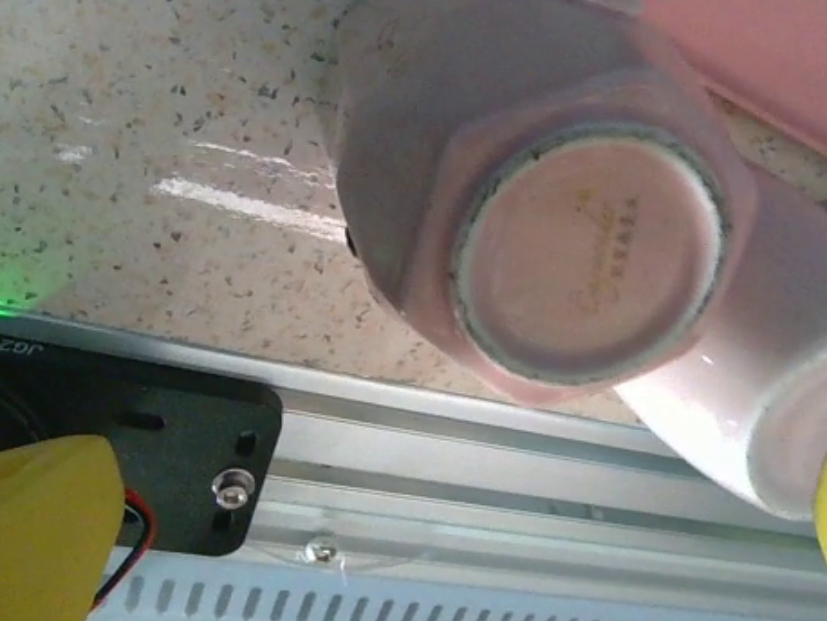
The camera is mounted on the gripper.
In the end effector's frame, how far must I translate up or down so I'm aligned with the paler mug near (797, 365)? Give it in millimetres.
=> It's 20 millimetres down in the gripper's frame.
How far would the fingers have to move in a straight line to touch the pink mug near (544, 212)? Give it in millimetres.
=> Around 40 millimetres to the pink mug near (544, 212).
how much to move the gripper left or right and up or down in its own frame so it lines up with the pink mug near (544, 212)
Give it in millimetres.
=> You'd move 12 millimetres right and 25 millimetres up.
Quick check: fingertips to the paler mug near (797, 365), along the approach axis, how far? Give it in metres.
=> Approx. 0.049 metres.
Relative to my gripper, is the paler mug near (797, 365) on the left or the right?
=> From what I can see, right.
